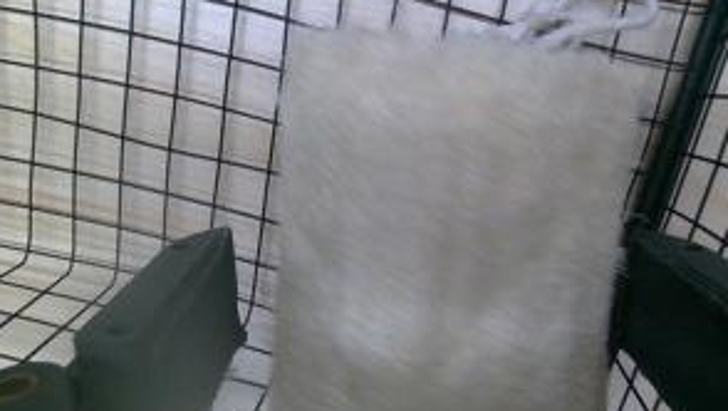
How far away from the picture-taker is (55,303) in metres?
0.162

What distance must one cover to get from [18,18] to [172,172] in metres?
0.054

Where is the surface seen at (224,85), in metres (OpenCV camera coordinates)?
(-0.035, -0.030, 0.138)

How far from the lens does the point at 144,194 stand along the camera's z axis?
148 millimetres

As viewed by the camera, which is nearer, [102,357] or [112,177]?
[102,357]

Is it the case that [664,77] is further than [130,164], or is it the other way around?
[130,164]

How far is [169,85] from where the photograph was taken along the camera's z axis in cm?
14.0

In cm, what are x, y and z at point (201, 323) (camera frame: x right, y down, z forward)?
(-2.5, 1.8, 8.3)

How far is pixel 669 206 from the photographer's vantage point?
125mm

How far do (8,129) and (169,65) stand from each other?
0.051 meters

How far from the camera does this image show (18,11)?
14.1 cm

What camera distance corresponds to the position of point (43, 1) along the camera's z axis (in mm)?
140

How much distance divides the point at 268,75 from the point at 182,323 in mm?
78

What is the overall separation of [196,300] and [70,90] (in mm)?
93

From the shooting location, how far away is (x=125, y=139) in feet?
0.474

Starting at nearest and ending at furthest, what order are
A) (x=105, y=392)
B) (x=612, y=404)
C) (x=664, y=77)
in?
1. (x=105, y=392)
2. (x=664, y=77)
3. (x=612, y=404)

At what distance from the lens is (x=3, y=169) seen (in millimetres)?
152
